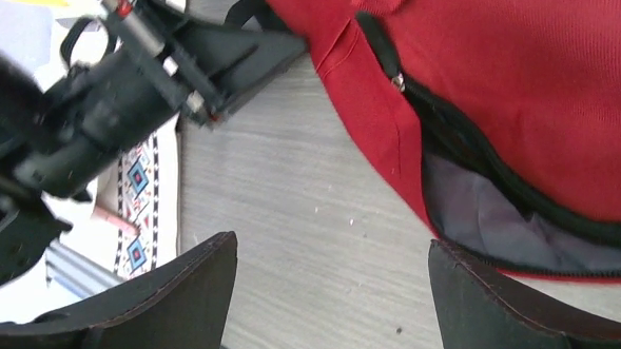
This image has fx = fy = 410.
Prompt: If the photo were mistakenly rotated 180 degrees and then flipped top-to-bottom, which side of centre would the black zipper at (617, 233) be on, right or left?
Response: left

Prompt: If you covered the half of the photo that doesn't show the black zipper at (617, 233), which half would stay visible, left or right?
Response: right

